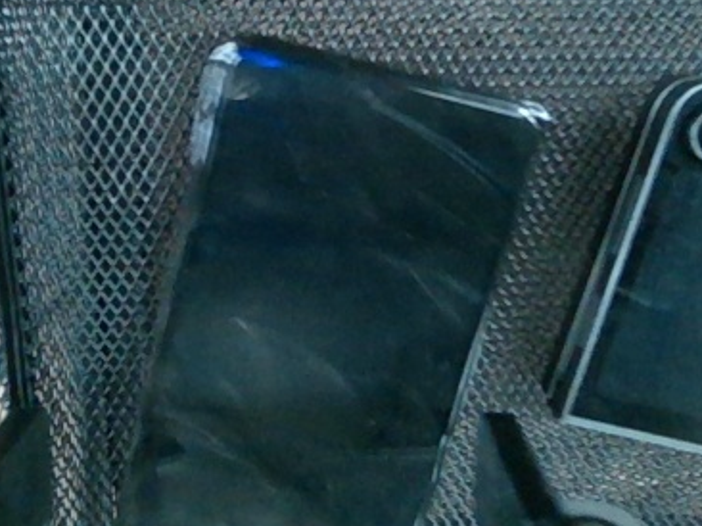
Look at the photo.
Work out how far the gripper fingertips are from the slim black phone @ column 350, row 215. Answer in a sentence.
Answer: Distance from the claw tips to the slim black phone @ column 350, row 215 is estimated at 2.0 inches.
